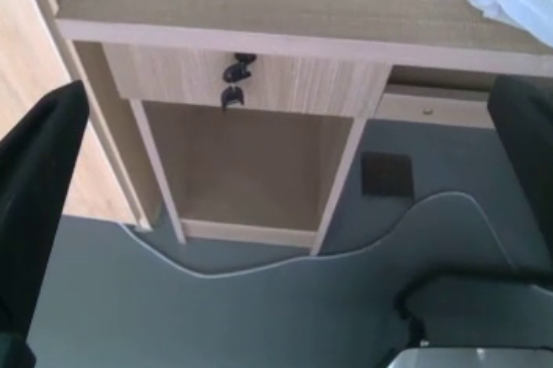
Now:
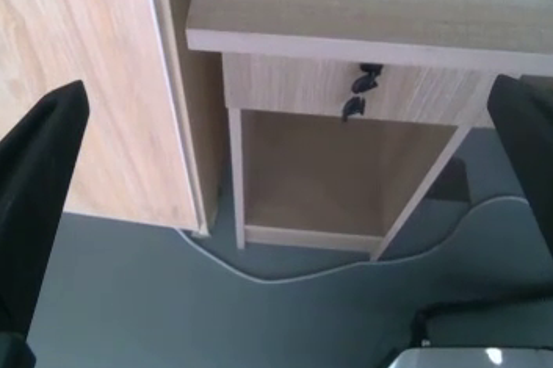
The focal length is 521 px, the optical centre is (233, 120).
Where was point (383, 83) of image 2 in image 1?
[261, 73]
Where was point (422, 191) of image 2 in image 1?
[339, 184]
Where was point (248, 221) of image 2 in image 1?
[183, 215]
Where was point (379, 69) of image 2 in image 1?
[253, 59]
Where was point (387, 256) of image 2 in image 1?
[327, 250]
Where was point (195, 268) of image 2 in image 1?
[136, 262]
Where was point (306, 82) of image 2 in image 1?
[188, 72]
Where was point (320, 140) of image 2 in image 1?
[261, 135]
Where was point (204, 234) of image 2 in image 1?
[146, 228]
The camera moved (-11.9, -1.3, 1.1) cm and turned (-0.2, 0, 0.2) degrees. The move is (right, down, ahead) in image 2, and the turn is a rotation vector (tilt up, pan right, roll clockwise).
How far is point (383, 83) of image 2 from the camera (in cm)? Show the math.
Match in image 1: (261, 73)
Lens distortion: small
Corrected for the turn = (261, 73) rotated by (0.2, 0, -0.2) degrees = (261, 71)
Shift in x = 261 - 383 = -122 px
Pixels from centre = 261 - 233 = 28 px
Depth = (focal length * move right - pixels from centre * move ahead) / shift = (521 * (-11.9) - 28 * 1.1) / (-122) = (-6199.9 - 30.8) / (-122) = -6230.7 / (-122) = 51.1 cm
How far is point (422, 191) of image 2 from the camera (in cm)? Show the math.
Match in image 1: (339, 184)
Lens distortion: small
Corrected for the turn = (339, 184) rotated by (0.2, 0, -0.2) degrees = (339, 182)
Shift in x = 339 - 422 = -83 px
Pixels from centre = 339 - 233 = 106 px
Depth = (focal length * move right - pixels from centre * move ahead) / shift = (521 * (-11.9) - 106 * 1.1) / (-83) = (-6199.9 - 116.6) / (-83) = -6316.5 / (-83) = 76.1 cm
